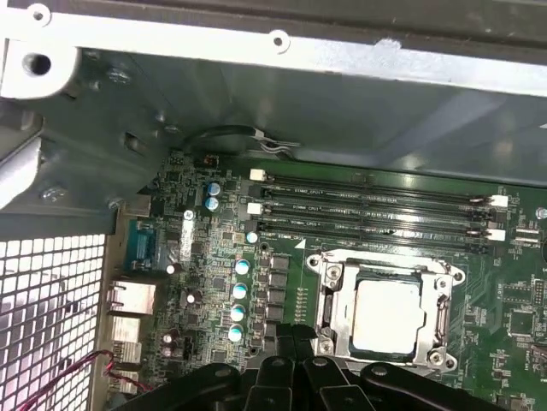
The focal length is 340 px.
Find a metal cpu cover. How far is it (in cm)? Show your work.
Pixel: (385, 314)
Edges: (319, 306), (448, 318)
Span in pixels = √((448 − 319)² + (318 − 306)²) = 130 px
Real span ≈ 8.2 cm
Depth = focal length × real span ÷ span in pixels = 340 × 8.2 ÷ 130 = 21.4 cm
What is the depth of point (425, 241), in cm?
21.7
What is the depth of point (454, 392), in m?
0.095
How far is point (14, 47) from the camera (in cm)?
7.1
